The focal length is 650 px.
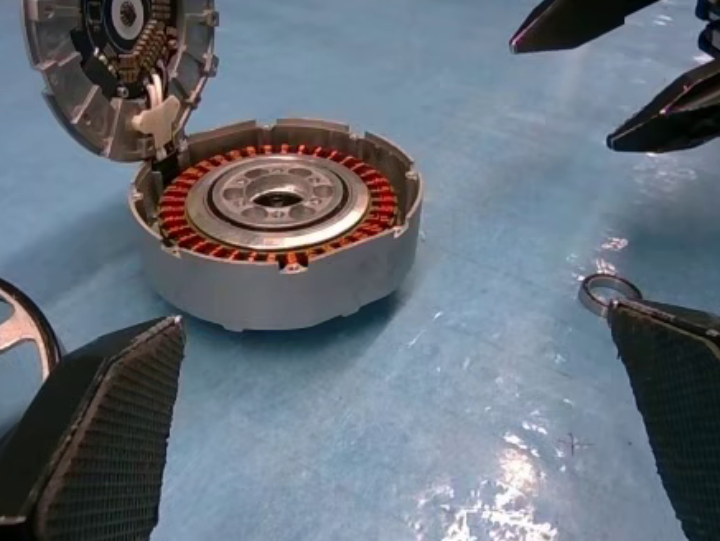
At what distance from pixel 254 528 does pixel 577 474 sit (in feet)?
0.265

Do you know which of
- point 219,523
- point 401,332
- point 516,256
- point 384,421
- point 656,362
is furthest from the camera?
point 516,256

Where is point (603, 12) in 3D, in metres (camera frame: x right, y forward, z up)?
(0.099, 0.261, 0.105)

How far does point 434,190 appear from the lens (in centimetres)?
27.1

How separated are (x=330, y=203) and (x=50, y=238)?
106 millimetres

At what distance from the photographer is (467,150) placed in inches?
11.85

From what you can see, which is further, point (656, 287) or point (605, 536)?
point (656, 287)

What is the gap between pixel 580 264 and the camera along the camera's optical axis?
0.777 ft

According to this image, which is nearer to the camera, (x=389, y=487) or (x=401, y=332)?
(x=389, y=487)

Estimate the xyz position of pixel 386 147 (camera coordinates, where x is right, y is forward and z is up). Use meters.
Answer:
(0.009, 0.229, 0.043)

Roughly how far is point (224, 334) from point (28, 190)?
0.120m

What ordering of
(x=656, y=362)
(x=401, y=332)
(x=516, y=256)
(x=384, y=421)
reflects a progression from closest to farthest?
(x=656, y=362) < (x=384, y=421) < (x=401, y=332) < (x=516, y=256)

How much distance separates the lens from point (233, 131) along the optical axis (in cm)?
23.6

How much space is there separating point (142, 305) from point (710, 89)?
0.197 meters

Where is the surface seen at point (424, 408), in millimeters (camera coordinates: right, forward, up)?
(18, 182, -38)

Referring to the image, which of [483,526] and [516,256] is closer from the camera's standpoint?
[483,526]

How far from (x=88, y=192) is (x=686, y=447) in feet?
0.771

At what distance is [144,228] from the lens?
18.8cm

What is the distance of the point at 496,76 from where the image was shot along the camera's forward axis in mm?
377

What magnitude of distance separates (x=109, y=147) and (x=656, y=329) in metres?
0.159

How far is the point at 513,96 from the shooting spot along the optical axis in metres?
0.355

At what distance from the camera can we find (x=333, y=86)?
35.2 centimetres

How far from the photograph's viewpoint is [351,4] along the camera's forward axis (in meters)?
0.470
